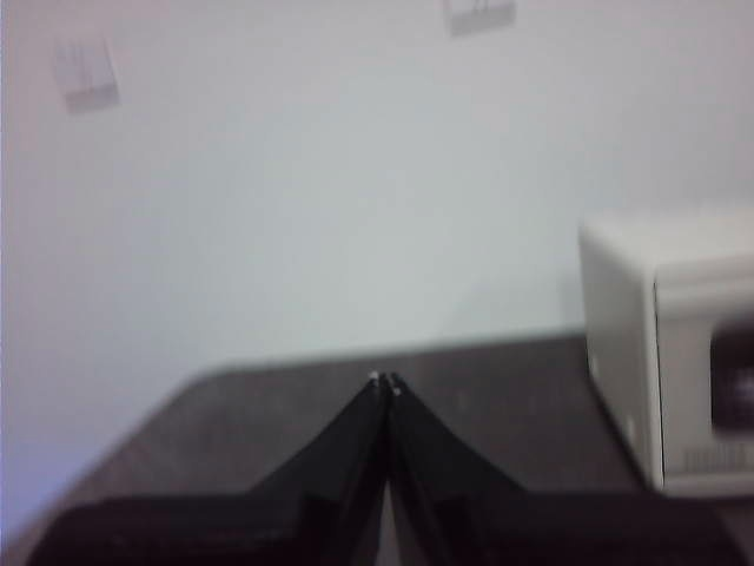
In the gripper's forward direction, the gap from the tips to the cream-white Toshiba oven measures 227 mm.
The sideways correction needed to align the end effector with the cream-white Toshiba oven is 185 mm right.
